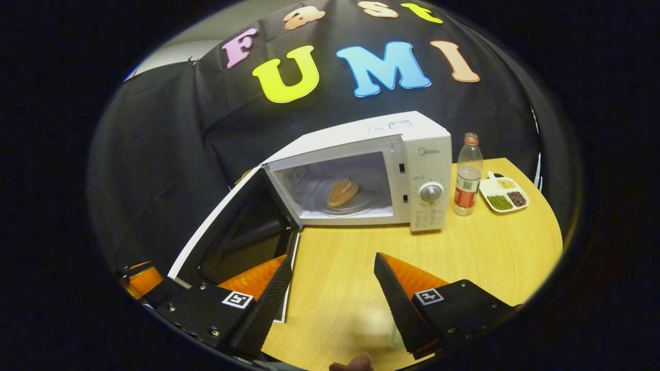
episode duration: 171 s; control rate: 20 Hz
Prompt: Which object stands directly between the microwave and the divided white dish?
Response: A plastic bottle

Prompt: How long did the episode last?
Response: The episode lasted 171 seconds.

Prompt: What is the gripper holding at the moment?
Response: Nothing

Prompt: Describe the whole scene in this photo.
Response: A two-fingered gripper with orange and black jaws faces a white microwave with its door open and a piece of bread inside. The microwave stands on a light wooden table next to a plastic bottle and a small divided white dish of food. Behind it, colourful letters are attached to a black cloth backdrop.

Prompt: Would you say the spot at 345,136 lies more than 0.21 m from where the camera is? Return JSON.
Response: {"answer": true}

